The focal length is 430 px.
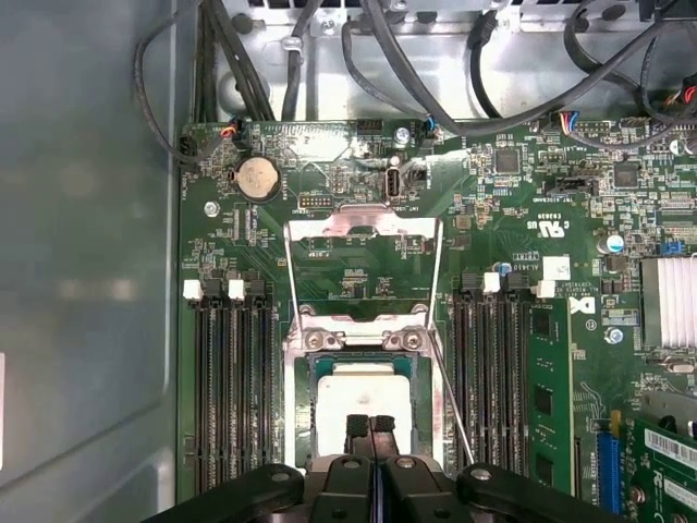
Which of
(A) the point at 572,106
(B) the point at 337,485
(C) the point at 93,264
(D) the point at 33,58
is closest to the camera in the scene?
(B) the point at 337,485

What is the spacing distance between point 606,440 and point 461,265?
0.343ft

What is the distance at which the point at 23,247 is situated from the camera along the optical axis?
0.118 m

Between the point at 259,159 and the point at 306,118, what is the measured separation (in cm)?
4.1

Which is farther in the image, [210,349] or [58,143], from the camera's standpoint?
[210,349]

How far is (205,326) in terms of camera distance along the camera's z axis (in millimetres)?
206

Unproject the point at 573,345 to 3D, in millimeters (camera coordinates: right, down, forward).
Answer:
(109, 38, 206)

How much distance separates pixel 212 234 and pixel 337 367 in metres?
0.088

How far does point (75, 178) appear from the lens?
140 mm

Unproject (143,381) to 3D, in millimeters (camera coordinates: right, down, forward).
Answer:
(-86, 49, 181)

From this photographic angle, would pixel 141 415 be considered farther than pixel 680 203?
No

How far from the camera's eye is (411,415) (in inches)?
7.81

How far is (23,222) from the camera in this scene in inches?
4.64

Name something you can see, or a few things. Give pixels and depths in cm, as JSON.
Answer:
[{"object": "green motherboard", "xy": [524, 197], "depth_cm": 21.1}, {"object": "coin battery", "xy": [256, 178], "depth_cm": 20.8}]

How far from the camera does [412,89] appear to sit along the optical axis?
0.173 m

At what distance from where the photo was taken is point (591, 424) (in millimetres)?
204

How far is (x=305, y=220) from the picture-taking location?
0.660 feet

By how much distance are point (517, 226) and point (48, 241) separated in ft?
0.629
